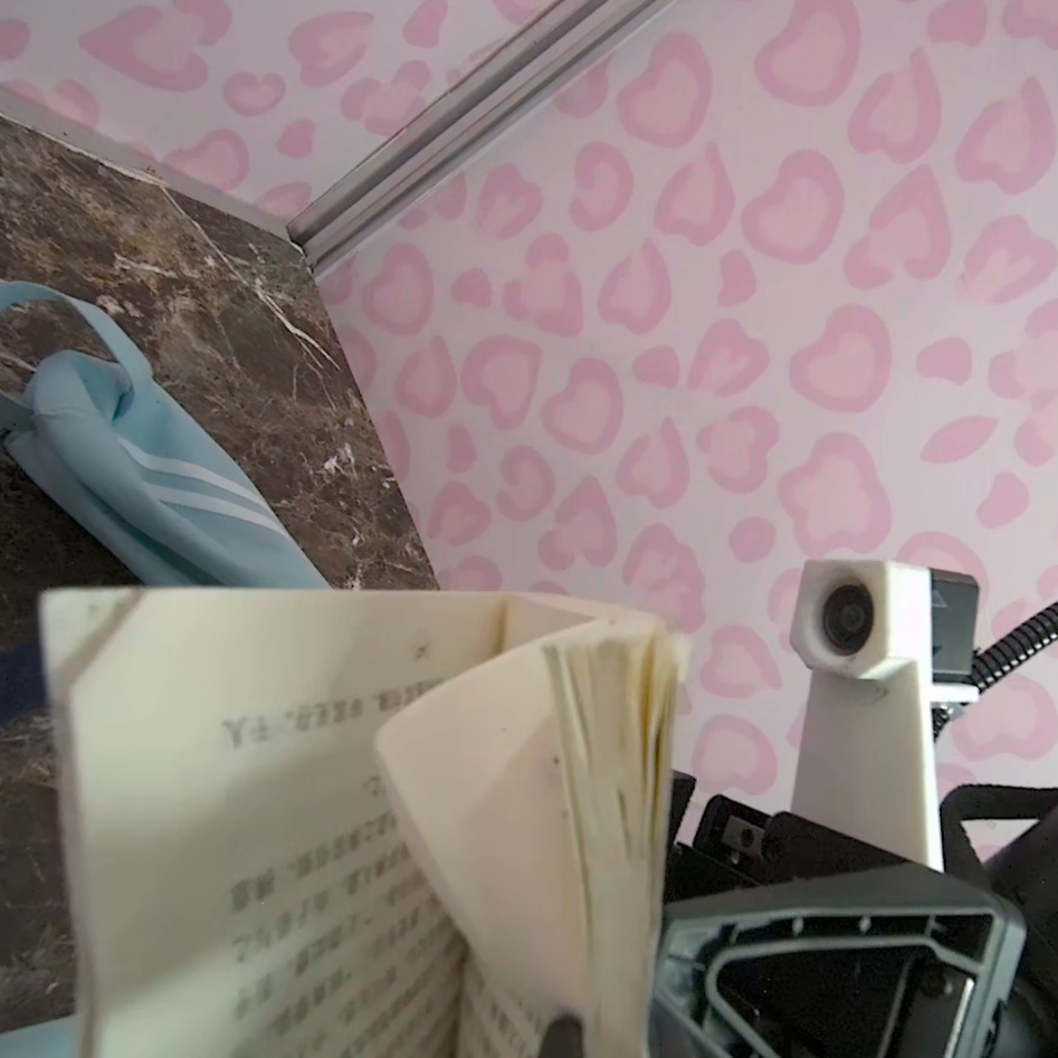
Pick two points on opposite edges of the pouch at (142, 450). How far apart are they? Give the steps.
Real size ≈ 7.7 cm
Opposite edges: (68, 514), (187, 412)
Size in the image = √((187 − 68)² + (514 − 412)²) = 157 px
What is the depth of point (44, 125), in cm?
42.8
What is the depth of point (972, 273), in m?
0.53
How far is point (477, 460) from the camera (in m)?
0.67
